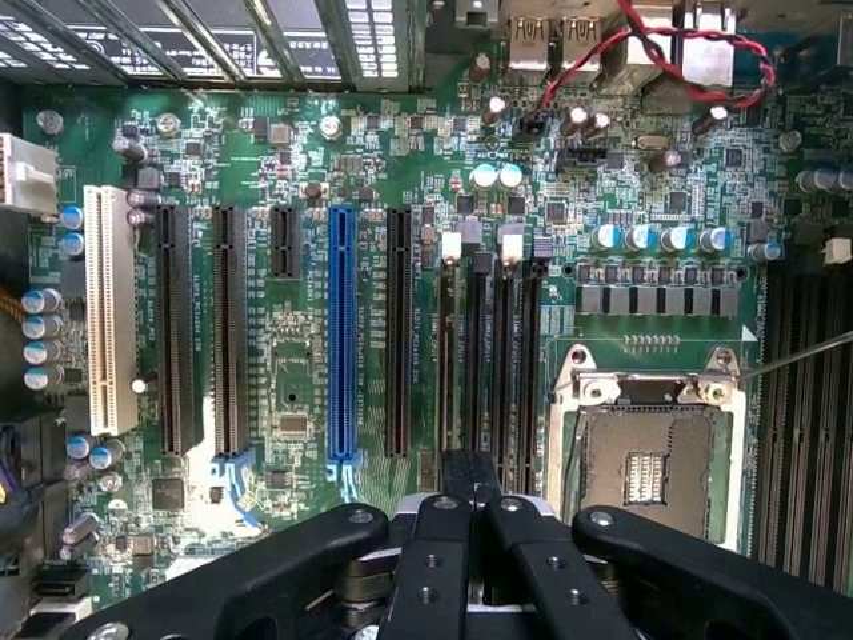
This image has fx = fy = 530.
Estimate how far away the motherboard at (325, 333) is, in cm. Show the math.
Real size ≈ 26.5 cm
Edges: (62, 347), (764, 310)
Size in pixels = √((764 − 62)² + (347 − 310)²) = 703 px
Distance from the camera = focal length × real size ÷ size in pixels = 530 × 26.5 ÷ 703 = 20.0 cm
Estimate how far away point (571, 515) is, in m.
0.20
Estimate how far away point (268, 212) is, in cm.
19.2
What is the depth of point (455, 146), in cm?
19.3
